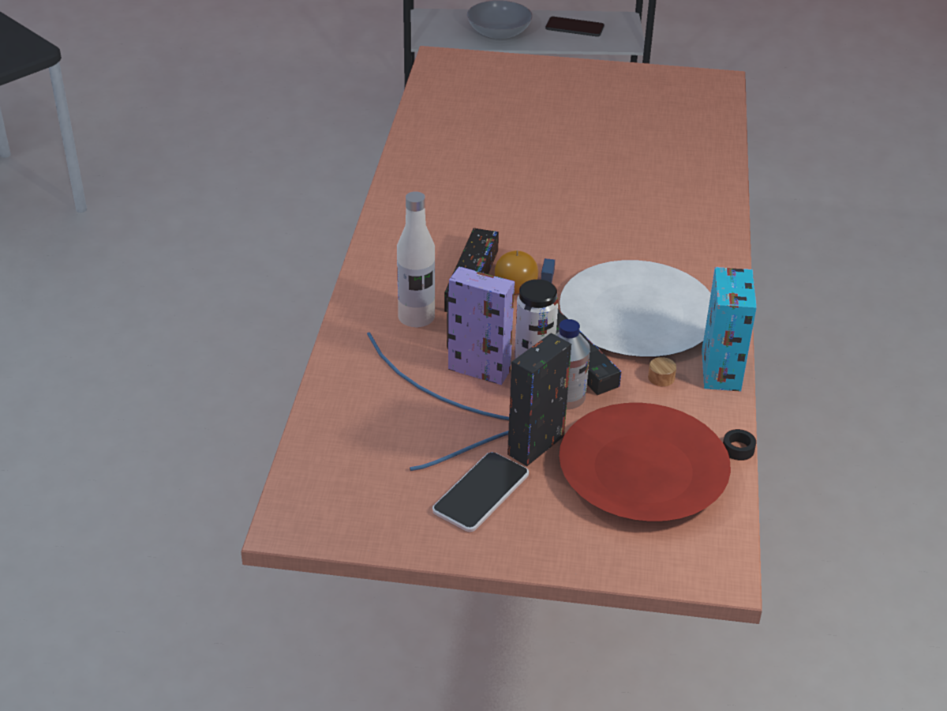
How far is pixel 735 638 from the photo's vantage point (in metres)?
2.645

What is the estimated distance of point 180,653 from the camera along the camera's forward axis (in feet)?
8.516

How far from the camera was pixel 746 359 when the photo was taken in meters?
2.127

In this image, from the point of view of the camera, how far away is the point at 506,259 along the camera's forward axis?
232.0 centimetres

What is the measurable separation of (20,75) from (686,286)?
72.81 inches

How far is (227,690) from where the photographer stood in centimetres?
253.3

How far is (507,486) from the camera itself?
1989 mm

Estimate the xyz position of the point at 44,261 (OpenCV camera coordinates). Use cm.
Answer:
(-107.9, -23.5, 353.5)

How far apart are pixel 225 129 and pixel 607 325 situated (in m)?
2.088

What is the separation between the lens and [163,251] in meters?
3.578

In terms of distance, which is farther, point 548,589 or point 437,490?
point 437,490

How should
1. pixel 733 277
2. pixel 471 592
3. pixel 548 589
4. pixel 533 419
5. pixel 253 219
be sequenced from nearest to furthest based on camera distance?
1. pixel 548 589
2. pixel 533 419
3. pixel 733 277
4. pixel 471 592
5. pixel 253 219

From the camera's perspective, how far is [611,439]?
207.3cm

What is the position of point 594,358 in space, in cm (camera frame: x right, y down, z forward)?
(18.7, 0.4, 217.4)

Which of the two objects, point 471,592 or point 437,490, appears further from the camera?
point 471,592

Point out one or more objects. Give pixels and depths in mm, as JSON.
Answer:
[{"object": "box", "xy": [480, 325], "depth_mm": 2115}]

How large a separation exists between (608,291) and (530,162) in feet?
1.409

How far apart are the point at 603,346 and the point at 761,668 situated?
0.768 metres
